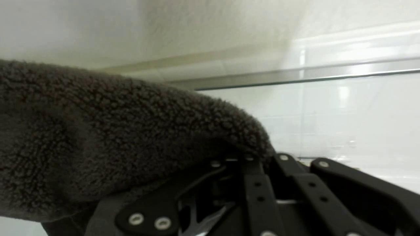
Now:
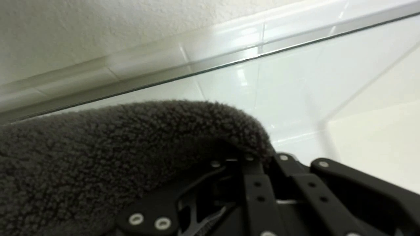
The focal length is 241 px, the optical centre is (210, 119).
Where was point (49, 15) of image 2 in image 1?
out of view
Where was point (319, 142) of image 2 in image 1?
out of view
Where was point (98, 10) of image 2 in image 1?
out of view
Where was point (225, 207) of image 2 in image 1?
on the gripper
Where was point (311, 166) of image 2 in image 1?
on the gripper
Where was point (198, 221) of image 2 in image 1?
on the gripper
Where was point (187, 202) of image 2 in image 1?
on the gripper
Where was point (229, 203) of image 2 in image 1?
on the gripper
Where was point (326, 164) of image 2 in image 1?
on the gripper
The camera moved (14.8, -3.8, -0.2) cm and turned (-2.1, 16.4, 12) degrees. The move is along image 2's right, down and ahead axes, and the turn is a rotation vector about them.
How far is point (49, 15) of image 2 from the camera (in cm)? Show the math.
Same point in image 1: out of view, so can't triangulate
Depth by eye ≈ 24.6 cm
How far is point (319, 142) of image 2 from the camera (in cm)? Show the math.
Same point in image 1: out of view, so can't triangulate
Depth by eye ≈ 83.3 cm
